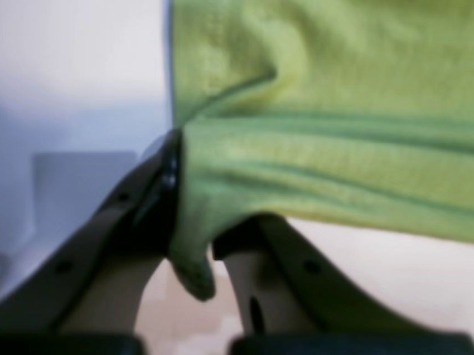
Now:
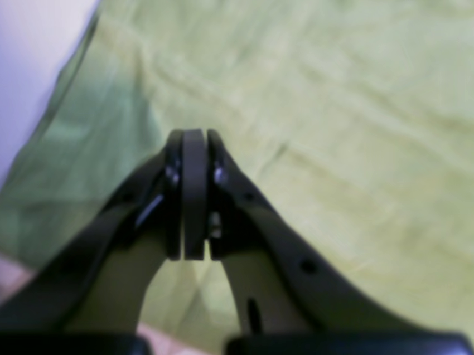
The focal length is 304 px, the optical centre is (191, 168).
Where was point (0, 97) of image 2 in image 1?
out of view
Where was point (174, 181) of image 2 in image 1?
on the gripper
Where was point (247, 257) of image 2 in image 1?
on the gripper
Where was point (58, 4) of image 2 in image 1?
out of view
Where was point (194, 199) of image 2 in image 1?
moved
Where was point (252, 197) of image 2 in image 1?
on the gripper
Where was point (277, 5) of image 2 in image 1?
out of view
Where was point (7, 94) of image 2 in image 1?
out of view
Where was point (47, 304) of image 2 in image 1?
on the gripper
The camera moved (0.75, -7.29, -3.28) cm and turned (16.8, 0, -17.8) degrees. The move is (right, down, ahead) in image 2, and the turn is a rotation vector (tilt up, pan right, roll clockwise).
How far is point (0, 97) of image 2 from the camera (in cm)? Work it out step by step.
Same point in image 1: out of view, so can't triangulate
Depth by eye ~ 18.0 cm
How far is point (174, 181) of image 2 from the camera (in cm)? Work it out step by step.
Same point in image 1: it moves with the camera, so can't triangulate
Depth by eye ~ 9.6 cm
